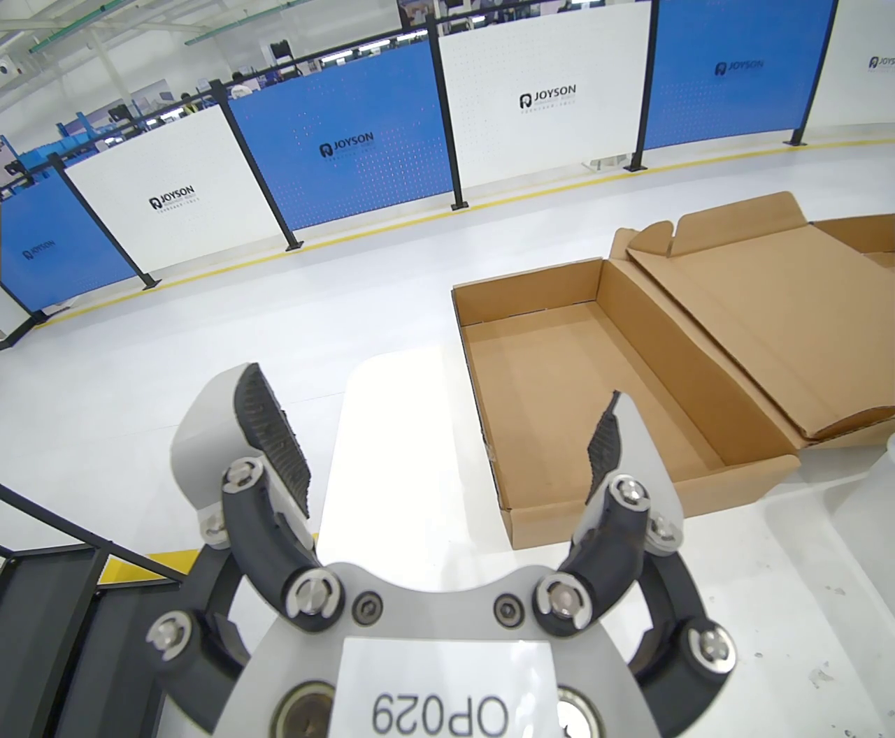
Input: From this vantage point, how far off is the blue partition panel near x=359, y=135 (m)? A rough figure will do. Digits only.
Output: 2.44
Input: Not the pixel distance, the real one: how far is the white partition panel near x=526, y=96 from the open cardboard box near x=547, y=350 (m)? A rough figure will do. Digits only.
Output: 2.68
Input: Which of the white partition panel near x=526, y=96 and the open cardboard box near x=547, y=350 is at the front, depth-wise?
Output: open cardboard box
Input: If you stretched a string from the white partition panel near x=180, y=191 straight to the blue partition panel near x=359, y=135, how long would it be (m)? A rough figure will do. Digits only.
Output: 1.50
